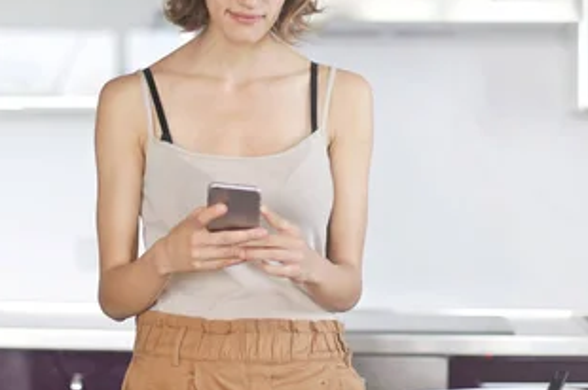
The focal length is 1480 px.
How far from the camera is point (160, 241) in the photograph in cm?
219

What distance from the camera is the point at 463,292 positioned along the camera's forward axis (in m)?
4.54

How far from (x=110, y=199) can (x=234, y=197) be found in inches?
13.9

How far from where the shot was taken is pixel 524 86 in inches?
178

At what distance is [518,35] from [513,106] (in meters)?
0.22

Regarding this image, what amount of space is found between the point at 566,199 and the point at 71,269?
156cm

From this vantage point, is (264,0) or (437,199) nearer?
(264,0)

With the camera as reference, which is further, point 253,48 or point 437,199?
point 437,199

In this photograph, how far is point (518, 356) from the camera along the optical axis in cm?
389

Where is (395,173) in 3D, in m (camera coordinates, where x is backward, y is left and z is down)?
(-4.54, -0.31, -0.07)

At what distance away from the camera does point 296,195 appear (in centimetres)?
231

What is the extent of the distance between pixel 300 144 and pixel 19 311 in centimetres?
248

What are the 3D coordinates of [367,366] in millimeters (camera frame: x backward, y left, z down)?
(-3877, -191, 449)

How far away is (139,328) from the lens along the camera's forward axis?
7.62ft

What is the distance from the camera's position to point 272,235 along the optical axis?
2121 mm

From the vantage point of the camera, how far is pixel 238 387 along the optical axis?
222 centimetres

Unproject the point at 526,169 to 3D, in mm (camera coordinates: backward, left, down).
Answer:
(-4540, -711, -79)

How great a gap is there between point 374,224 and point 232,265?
7.68ft

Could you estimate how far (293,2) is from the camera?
2466 millimetres

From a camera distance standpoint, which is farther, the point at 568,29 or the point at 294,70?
the point at 568,29

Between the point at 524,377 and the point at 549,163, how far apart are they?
879mm
